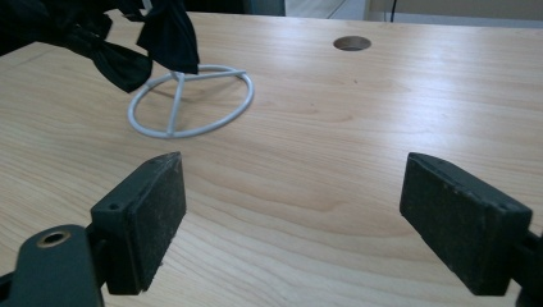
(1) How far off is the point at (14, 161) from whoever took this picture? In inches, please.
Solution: 10.2
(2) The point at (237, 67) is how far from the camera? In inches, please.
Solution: 13.8
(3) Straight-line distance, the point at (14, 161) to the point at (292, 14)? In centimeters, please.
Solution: 248.4
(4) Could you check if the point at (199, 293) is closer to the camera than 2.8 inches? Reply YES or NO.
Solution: NO
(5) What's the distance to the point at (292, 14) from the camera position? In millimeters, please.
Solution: 2384
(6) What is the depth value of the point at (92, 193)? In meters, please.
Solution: 0.221
